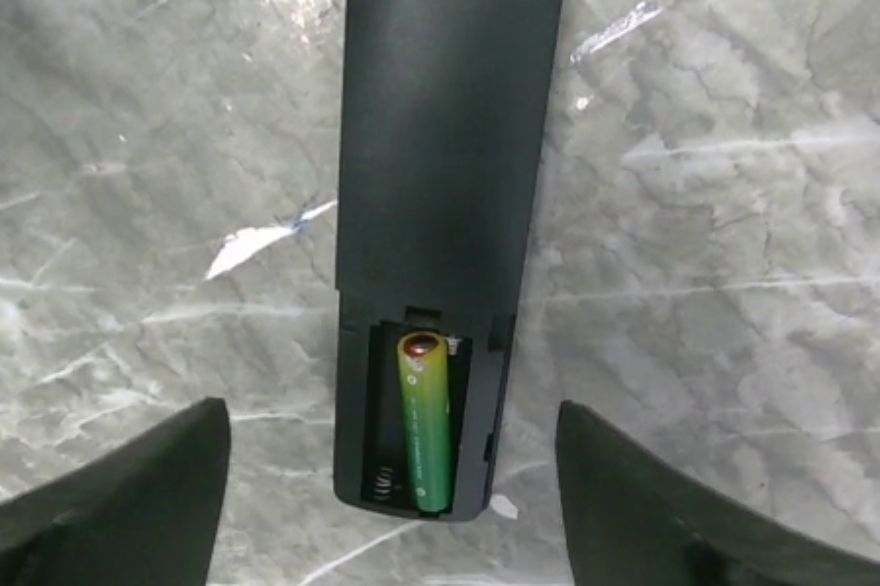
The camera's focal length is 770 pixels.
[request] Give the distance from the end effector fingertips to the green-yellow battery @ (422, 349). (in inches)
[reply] 0.7 inches
